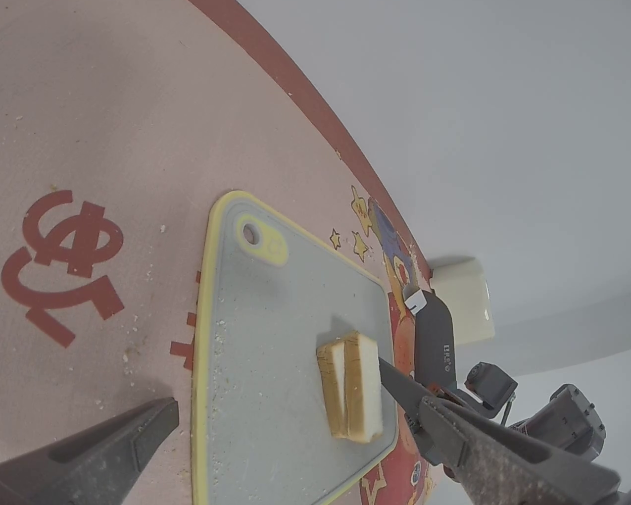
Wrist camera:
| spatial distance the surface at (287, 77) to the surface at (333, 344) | 30cm |
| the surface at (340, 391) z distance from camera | 16cm |
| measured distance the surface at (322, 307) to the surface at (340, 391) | 6cm |
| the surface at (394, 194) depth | 54cm |
